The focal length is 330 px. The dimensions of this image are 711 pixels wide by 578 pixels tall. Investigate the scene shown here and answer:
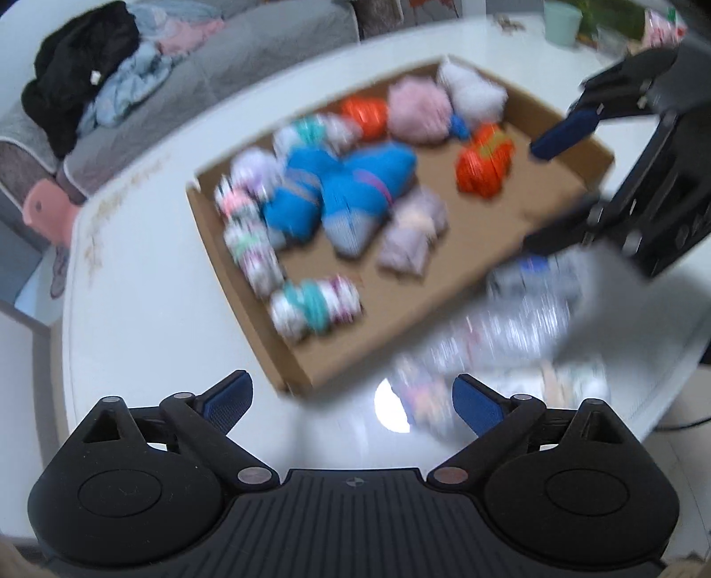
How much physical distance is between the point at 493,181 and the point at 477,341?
5.60 inches

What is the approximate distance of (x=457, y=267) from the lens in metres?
0.236

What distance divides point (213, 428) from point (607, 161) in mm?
329

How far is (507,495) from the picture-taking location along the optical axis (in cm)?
5.0

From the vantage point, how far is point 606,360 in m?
0.184

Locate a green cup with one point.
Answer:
[562,22]

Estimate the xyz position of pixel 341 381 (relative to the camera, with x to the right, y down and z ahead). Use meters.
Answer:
(-0.010, 0.055, 0.216)

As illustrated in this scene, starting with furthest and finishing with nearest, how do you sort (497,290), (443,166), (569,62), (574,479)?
(569,62)
(443,166)
(497,290)
(574,479)

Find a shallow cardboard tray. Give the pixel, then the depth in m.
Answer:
(480, 240), 0.242 m

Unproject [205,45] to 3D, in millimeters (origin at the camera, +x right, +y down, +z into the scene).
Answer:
(-517, -871, 789)

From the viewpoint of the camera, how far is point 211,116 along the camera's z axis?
1.378 ft

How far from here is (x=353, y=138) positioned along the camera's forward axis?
28.7 centimetres

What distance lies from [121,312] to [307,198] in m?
0.232

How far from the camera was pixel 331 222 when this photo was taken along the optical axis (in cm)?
23.1

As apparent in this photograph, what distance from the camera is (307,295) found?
0.702 feet

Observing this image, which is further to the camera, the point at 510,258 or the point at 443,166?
the point at 443,166

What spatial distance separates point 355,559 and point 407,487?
21mm

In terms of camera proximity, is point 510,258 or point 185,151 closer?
point 510,258

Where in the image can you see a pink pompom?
[417,109]

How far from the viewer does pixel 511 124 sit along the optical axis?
0.932 feet
